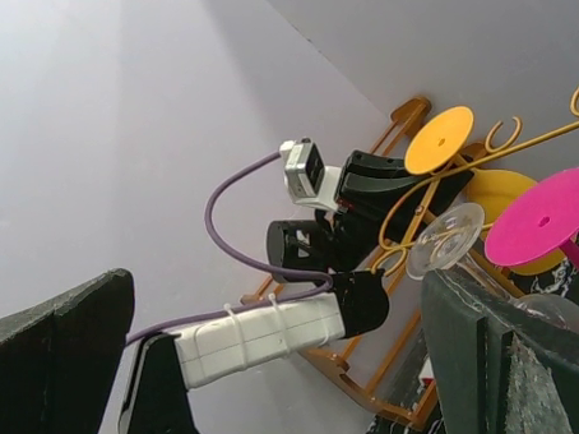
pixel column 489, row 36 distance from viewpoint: 75.9 centimeters
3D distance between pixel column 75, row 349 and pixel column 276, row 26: 93.6 centimeters
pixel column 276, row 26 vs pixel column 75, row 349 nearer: pixel column 75, row 349
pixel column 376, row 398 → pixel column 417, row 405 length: 6.5 centimeters
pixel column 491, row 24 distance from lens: 74.3 centimeters
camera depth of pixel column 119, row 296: 13.7 centimeters
